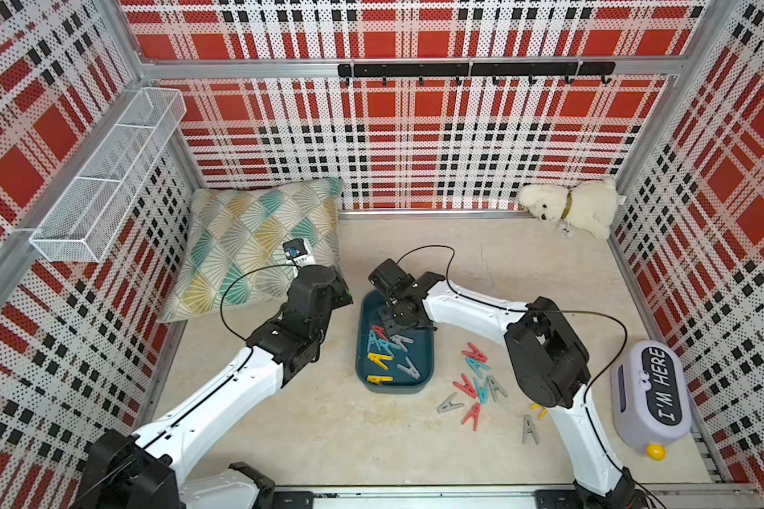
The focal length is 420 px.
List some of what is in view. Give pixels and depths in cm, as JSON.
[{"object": "grey clothespin bottom", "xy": [527, 426], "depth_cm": 84.8}, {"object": "white wire mesh shelf", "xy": [86, 218], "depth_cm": 70.5}, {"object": "white plush dog", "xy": [591, 209], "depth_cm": 115.9}, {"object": "red clothespin bottom", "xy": [476, 412], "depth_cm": 86.4}, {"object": "black hook rail", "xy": [456, 71], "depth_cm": 91.0}, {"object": "teal clothespin", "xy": [483, 393], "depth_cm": 89.7}]
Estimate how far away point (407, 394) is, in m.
0.902
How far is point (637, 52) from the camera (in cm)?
91.2
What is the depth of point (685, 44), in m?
0.901
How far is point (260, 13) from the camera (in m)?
0.847
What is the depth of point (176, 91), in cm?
89.2
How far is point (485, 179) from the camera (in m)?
1.228
